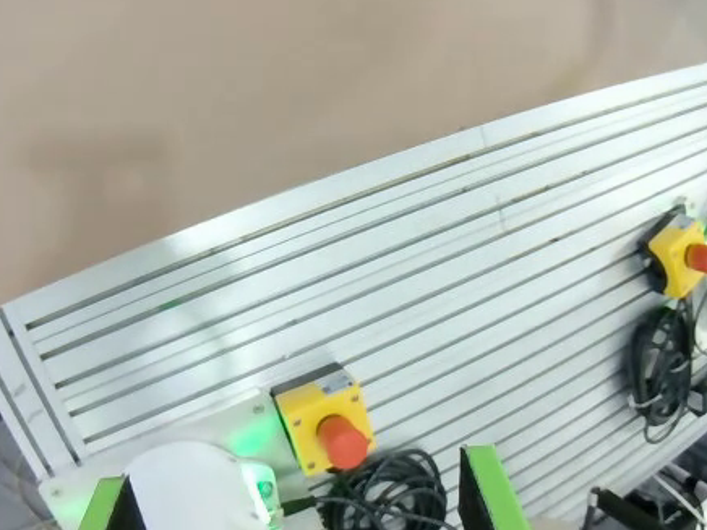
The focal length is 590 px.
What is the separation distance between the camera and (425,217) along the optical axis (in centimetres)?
57.7

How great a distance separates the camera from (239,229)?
511mm

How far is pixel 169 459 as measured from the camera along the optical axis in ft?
1.60

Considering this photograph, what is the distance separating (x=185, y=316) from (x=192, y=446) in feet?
0.40

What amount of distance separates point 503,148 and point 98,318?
43.0cm

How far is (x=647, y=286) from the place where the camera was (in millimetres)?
721

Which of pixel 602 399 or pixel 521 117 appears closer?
pixel 521 117

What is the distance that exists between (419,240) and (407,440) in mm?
219

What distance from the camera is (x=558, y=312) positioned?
26.31 inches

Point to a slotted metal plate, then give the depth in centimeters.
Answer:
(451,302), 60.9 centimeters

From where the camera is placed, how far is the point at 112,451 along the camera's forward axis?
0.50 metres

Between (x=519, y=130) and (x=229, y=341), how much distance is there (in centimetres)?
36.6

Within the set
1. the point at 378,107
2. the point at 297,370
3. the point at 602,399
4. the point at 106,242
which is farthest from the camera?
the point at 602,399

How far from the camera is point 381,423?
0.61 meters

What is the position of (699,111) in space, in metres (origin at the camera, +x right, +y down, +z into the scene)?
(0.484, -0.219, 0.706)

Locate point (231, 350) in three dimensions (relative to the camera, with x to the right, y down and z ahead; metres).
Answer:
(-0.112, 0.079, 0.529)

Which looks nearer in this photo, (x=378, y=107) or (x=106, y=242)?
(x=106, y=242)

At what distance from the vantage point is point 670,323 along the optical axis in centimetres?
72.1
